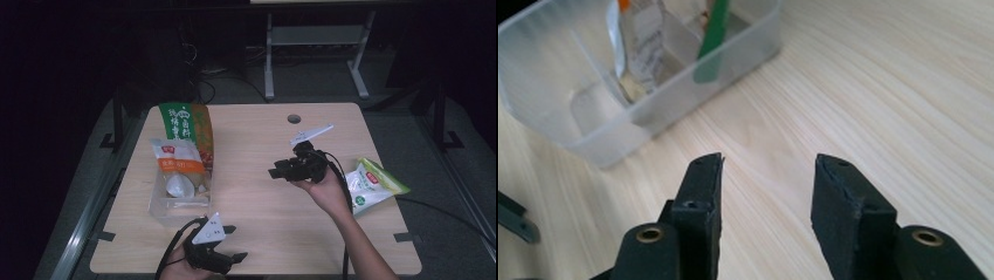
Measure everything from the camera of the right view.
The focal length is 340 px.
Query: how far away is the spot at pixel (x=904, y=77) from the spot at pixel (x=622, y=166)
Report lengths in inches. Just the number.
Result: 10.0
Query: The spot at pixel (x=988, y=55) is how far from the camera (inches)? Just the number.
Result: 11.0
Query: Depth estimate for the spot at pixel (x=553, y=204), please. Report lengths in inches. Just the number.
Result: 11.3
